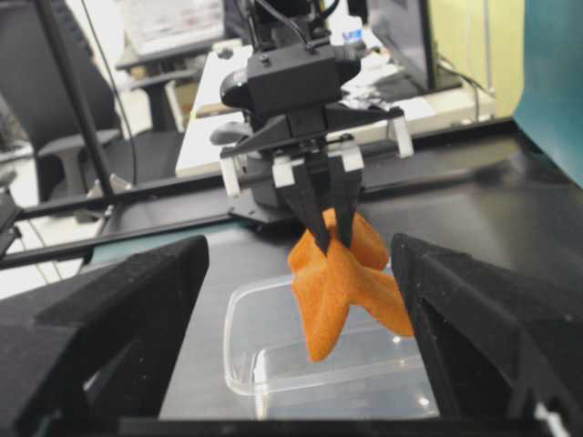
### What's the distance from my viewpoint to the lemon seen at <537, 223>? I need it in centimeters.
lemon not visible

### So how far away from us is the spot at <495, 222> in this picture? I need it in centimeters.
72.4

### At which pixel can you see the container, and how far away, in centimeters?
<241, 355>, 57.3 centimeters

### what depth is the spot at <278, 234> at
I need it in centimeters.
79.3

